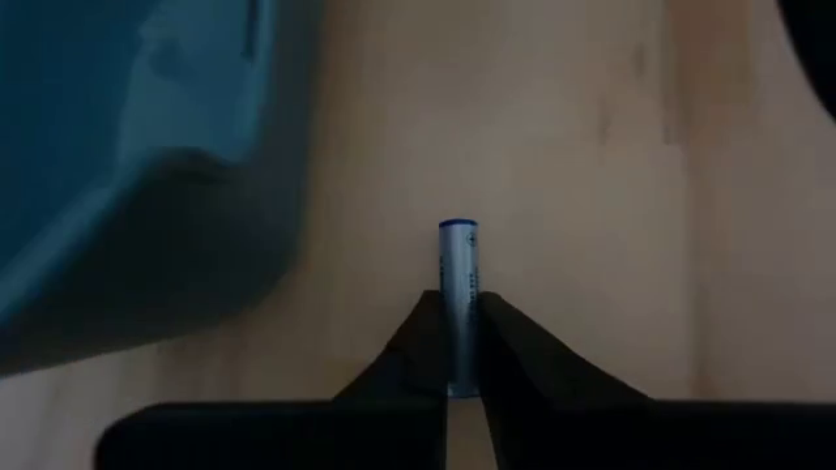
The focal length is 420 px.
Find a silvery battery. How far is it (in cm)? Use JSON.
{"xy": [457, 229], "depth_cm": 8.9}
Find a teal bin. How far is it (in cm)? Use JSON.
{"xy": [154, 86], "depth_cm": 10.6}
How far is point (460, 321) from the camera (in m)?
0.087
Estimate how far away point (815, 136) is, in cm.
9.5
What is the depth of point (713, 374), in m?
0.086
